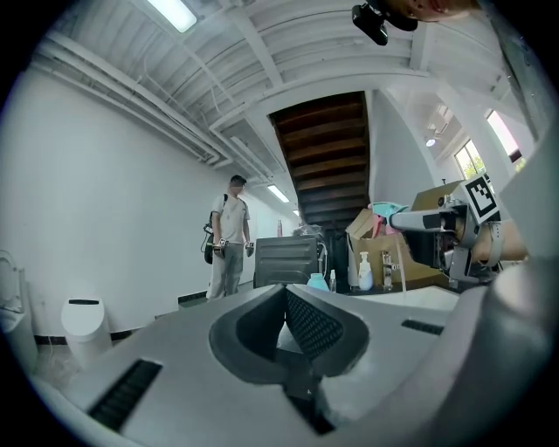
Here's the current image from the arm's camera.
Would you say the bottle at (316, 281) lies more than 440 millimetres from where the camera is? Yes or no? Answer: No
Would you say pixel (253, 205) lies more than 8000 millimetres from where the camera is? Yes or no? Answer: No
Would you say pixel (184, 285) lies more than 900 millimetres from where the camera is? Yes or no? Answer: Yes
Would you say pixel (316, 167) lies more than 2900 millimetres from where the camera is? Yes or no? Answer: No
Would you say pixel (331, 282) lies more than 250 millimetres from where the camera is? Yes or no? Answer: Yes
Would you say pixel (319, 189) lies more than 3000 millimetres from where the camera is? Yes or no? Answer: No
